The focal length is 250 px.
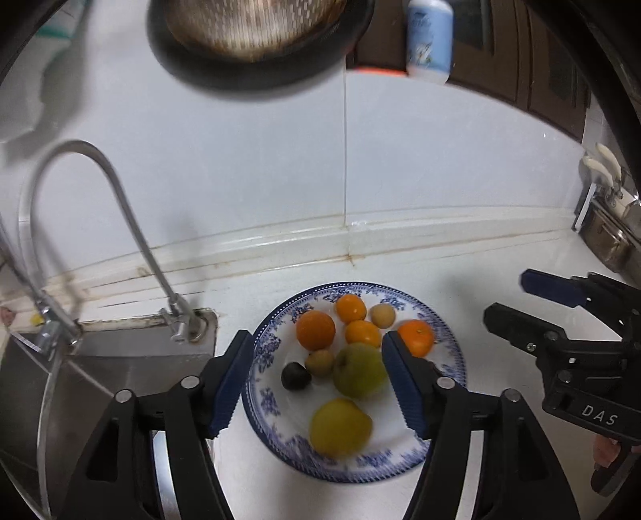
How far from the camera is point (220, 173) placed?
249 millimetres

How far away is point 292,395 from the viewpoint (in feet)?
0.67

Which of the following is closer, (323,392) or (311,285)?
(323,392)

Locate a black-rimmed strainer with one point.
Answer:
(255, 37)

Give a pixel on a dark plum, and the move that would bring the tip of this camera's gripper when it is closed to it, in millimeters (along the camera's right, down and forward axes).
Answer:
[295,376], offset (-19, 57, 72)

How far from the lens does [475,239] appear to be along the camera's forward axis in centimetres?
36.8

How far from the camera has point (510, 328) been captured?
0.10 meters

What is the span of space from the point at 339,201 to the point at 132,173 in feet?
0.88

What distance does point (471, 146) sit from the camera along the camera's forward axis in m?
0.27

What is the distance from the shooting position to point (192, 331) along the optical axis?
27.0 centimetres

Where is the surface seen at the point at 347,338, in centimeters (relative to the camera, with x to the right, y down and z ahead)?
(2.8, 6.4, 23.0)

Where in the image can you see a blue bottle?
(429,40)

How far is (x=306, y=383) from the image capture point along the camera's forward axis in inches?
8.03

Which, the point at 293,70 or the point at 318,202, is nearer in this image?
the point at 293,70

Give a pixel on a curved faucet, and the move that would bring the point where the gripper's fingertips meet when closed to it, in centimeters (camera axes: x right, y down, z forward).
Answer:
(120, 200), offset (-16.5, -9.5, 2.0)

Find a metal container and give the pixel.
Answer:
[608,239]

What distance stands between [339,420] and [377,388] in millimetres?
47

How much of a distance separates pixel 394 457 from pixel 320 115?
332mm

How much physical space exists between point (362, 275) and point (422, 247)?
0.382 feet

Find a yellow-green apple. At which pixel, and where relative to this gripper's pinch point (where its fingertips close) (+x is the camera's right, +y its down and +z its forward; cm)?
(360, 372), offset (3.4, 4.3, 4.8)

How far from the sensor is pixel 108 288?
0.988 ft

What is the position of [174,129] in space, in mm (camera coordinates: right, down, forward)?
(-155, -154, 200)

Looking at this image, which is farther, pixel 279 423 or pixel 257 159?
pixel 257 159
